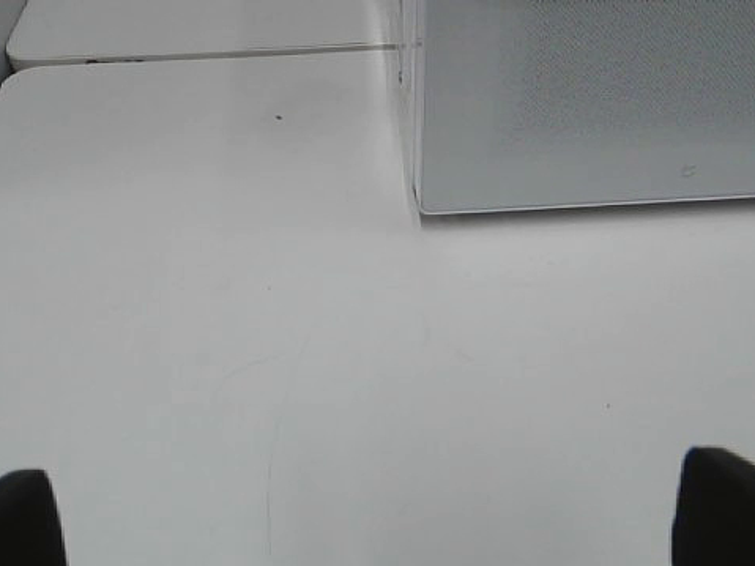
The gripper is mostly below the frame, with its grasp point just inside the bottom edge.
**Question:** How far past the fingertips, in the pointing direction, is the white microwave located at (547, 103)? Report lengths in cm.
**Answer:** 38.7 centimetres

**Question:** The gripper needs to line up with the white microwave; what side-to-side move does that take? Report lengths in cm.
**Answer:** right 11.2 centimetres

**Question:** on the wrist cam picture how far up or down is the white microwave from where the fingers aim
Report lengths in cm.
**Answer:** up 4.1 centimetres

